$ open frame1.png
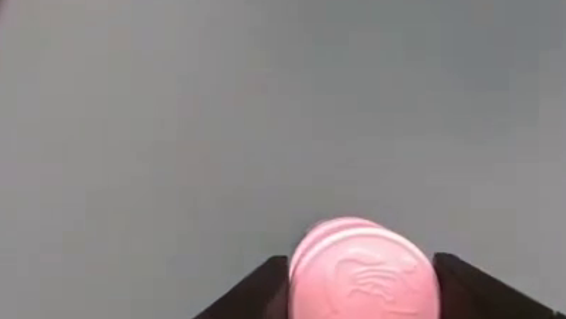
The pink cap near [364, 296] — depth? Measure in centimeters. 10
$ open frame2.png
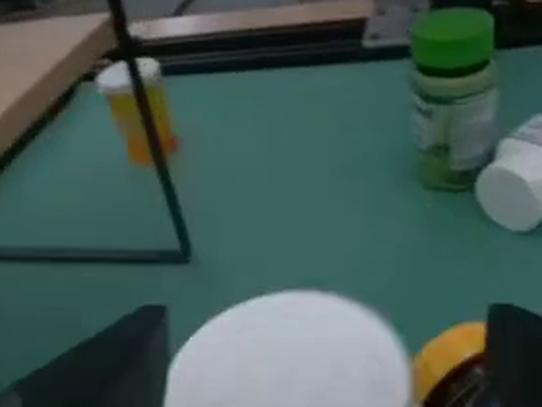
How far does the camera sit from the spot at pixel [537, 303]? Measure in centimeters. 30
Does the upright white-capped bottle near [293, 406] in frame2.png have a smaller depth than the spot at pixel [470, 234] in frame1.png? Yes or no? Yes.
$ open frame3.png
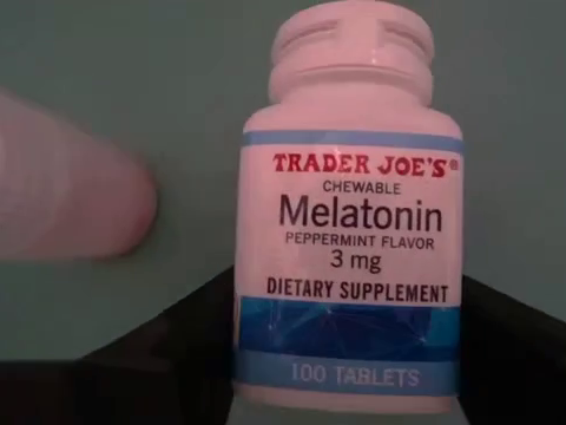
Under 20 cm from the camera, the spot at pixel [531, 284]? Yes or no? Yes.
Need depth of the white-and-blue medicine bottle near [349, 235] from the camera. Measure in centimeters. 7
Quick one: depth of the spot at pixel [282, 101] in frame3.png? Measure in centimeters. 9
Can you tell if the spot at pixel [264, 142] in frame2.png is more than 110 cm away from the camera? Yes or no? No.
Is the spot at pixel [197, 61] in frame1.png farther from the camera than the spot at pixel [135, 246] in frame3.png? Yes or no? Yes.
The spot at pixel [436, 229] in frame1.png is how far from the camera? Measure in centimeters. 17
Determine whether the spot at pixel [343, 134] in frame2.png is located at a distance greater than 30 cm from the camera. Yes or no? Yes.
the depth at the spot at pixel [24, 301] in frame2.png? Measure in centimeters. 37
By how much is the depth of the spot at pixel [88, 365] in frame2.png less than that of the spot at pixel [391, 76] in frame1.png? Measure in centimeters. 10
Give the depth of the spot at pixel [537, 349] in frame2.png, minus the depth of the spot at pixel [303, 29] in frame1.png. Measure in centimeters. -10
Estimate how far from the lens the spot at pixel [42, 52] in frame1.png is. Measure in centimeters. 19
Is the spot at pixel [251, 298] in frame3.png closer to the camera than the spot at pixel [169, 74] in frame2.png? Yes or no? Yes.
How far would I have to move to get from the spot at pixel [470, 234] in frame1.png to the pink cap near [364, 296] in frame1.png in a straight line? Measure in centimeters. 9
